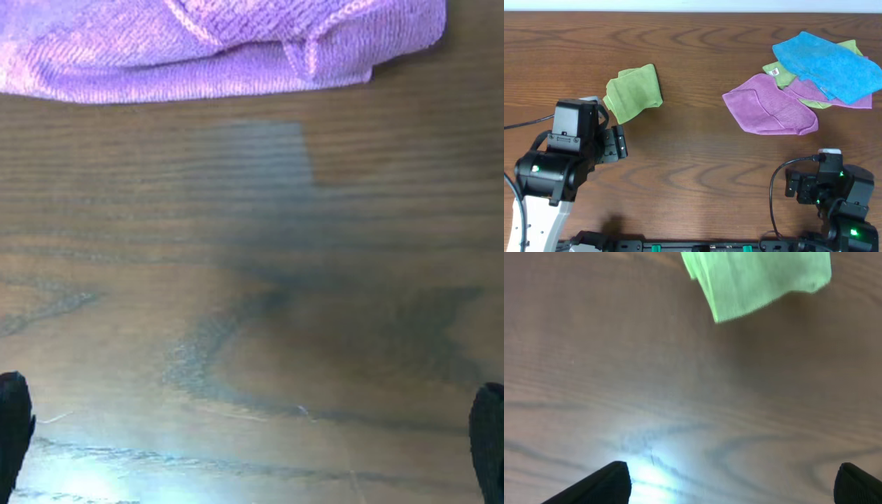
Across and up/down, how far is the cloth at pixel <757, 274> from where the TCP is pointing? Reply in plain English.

The in-plane displacement between the gripper axis and the cloth at pixel <757, 274> amounts to 3.2 cm to the right and 5.2 cm up.

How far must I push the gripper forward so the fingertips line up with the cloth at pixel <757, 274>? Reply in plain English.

The forward distance from the fingertips along the gripper's axis to the cloth at pixel <757, 274> is 26.0 cm.

